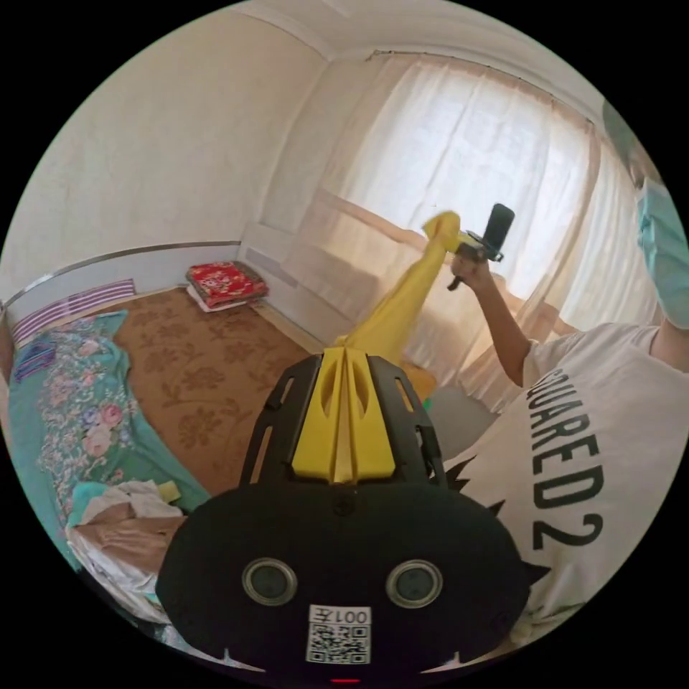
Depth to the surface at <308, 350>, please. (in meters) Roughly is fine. 1.29 m
